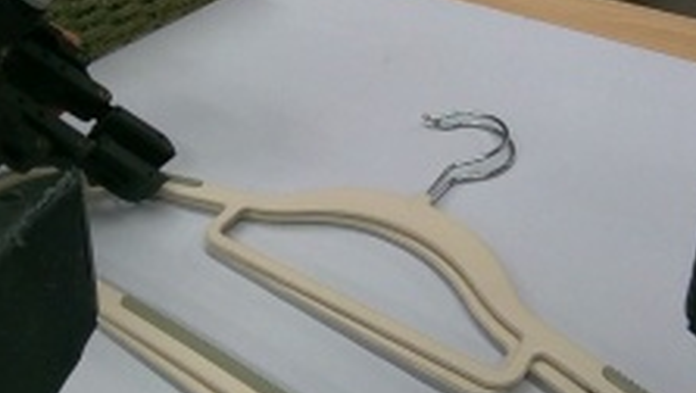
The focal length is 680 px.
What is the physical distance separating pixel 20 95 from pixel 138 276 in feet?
0.317

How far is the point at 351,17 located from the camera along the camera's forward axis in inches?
19.07

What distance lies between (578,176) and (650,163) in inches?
1.48

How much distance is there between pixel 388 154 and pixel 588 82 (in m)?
0.132

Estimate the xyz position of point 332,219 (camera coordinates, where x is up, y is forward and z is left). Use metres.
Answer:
(-0.011, 0.324, 0.008)

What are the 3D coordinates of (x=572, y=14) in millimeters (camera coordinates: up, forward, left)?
(136, 502, -167)

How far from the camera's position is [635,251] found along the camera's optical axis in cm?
29.8

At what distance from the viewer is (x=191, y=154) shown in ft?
1.233

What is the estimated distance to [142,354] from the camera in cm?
27.4

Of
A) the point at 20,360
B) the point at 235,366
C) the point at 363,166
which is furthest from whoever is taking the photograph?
the point at 363,166

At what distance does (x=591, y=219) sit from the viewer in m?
0.313

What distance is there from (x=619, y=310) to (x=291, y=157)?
17.8 cm

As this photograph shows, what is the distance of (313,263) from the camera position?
0.307m

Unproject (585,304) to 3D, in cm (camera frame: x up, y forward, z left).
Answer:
(-4.3, 27.8, -9.5)

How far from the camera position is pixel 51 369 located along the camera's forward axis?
81 millimetres

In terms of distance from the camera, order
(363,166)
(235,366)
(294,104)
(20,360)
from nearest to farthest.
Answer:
(20,360) < (235,366) < (363,166) < (294,104)

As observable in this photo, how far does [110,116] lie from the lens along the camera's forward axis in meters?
0.331

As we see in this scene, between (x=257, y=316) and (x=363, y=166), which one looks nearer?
(x=257, y=316)

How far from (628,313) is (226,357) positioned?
0.523ft

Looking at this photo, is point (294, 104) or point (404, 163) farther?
point (294, 104)

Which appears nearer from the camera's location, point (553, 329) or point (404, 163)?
point (553, 329)

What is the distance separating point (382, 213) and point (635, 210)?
116 millimetres

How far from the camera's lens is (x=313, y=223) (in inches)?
12.84
